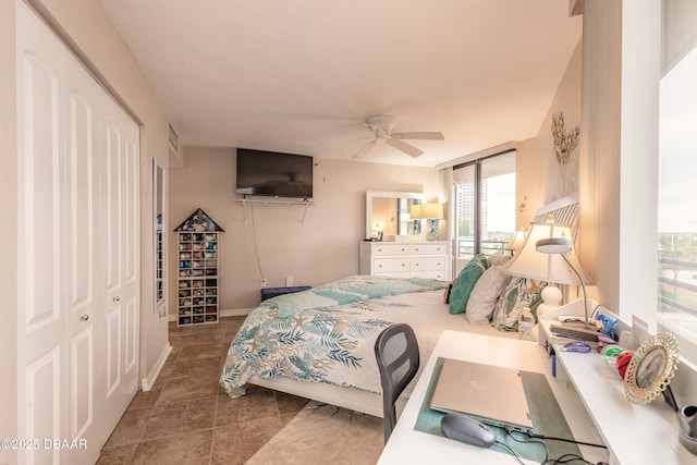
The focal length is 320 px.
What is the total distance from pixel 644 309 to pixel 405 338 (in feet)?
2.77

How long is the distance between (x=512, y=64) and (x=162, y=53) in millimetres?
2373

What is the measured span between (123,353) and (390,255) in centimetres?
365

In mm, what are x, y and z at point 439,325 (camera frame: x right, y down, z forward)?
(594, 605, 2064)

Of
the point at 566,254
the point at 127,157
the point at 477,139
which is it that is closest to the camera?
the point at 566,254

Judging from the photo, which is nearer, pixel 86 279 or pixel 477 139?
pixel 86 279

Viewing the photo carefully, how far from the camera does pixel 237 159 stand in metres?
4.41

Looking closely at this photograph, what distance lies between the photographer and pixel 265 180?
453 centimetres

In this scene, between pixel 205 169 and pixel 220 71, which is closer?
pixel 220 71

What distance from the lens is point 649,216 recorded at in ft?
3.62

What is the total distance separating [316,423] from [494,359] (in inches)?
52.4

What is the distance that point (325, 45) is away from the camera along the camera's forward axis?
197 cm

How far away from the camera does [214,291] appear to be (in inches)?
170

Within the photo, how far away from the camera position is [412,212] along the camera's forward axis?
5449 millimetres

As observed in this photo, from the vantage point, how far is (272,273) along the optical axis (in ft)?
15.7

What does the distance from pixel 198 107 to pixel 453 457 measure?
3.27 metres

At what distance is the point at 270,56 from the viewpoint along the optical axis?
210 centimetres

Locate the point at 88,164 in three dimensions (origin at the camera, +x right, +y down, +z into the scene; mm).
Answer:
(-1301, -338, 1582)

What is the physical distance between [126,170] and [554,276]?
2538 mm

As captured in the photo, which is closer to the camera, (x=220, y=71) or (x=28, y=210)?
(x=28, y=210)

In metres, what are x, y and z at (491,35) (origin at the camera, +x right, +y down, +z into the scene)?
(0.85, -1.17, 1.87)

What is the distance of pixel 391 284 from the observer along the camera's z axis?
321 centimetres

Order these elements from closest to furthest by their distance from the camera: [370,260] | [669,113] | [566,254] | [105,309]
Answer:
[669,113] < [566,254] < [105,309] < [370,260]
